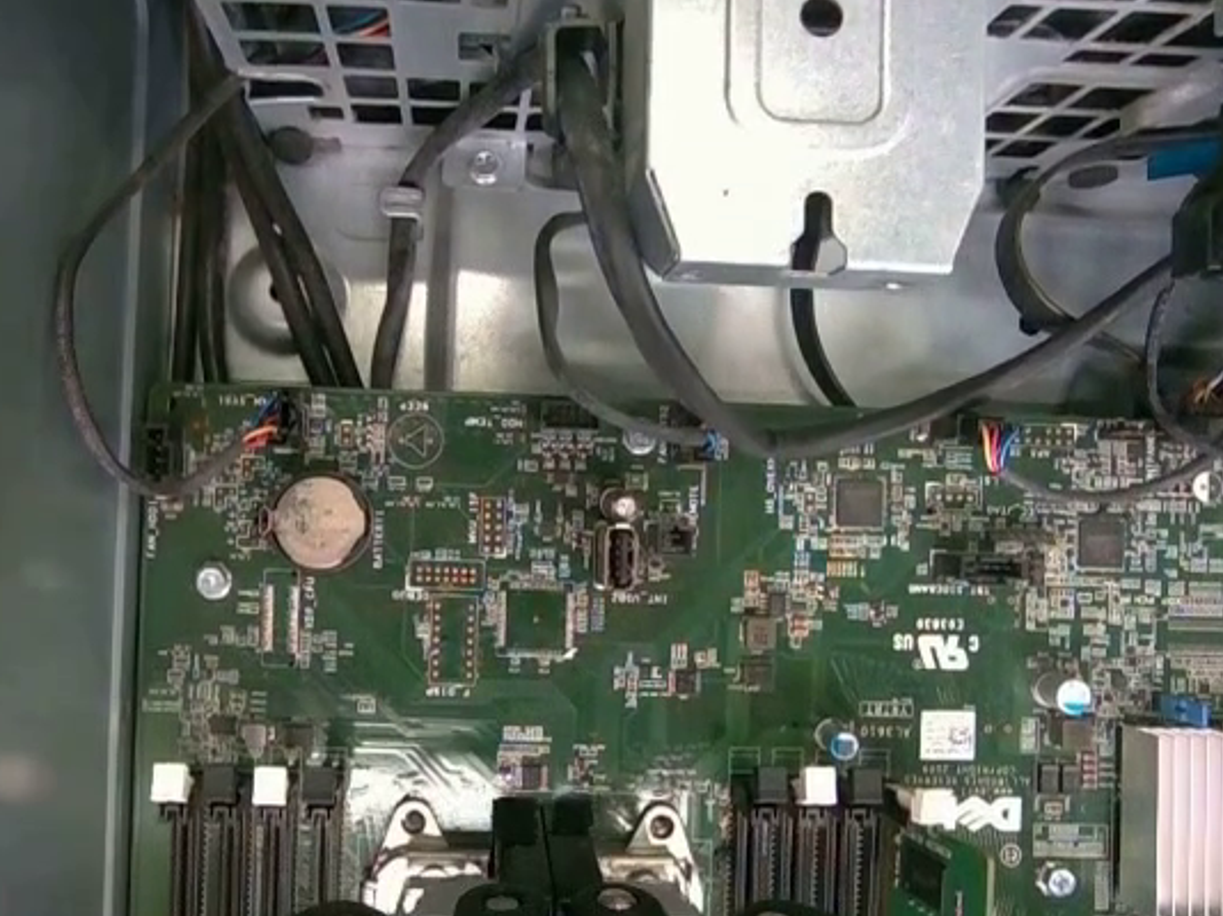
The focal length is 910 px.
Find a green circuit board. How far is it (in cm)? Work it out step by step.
Position in the image: (546, 603)
Endpoints: (135, 681), (1149, 723)
Apparent size = sqrt((1149 - 135)**2 + (723 - 681)**2) = 1015 px
Actual size ~ 23.3 cm
Depth = focal length * actual size / apparent size = 910 * 23.3 / 1015 = 20.9 cm
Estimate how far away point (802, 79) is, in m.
0.126
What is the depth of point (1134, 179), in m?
0.226
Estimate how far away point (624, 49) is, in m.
0.136
